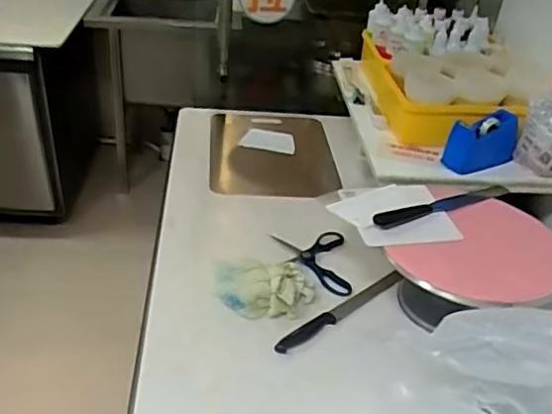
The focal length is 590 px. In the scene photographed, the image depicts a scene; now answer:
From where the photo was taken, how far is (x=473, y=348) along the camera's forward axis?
593 millimetres

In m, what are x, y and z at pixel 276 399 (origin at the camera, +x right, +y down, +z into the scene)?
(0.001, 0.271, 0.813)

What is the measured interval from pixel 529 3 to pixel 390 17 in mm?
321

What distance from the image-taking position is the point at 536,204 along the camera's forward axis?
1.196 meters

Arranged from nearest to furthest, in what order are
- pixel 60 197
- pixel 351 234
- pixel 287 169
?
pixel 351 234, pixel 287 169, pixel 60 197

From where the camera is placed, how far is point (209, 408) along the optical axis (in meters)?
0.796

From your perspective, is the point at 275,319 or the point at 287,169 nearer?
the point at 275,319

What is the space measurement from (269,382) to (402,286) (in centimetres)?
32.2

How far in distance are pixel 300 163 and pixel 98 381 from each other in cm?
109.8

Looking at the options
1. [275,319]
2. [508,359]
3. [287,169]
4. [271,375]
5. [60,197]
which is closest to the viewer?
[508,359]

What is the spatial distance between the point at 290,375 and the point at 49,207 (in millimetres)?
1977

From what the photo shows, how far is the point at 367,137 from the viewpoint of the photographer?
4.304 feet

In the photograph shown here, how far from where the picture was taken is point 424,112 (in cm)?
116.7

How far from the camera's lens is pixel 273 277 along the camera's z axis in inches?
38.07

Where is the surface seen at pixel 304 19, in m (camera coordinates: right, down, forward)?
(0.126, -0.832, 2.645)

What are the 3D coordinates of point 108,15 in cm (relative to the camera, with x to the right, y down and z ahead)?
(-70.9, -81.0, 249.2)

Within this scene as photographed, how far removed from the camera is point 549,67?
4.015 ft

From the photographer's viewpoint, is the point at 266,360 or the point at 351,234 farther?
the point at 351,234

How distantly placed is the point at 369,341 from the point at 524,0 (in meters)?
0.877

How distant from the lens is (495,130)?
1.077 m

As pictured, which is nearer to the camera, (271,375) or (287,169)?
(271,375)

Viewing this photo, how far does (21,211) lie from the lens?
2.508 metres

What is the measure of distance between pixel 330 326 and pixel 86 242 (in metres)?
2.038
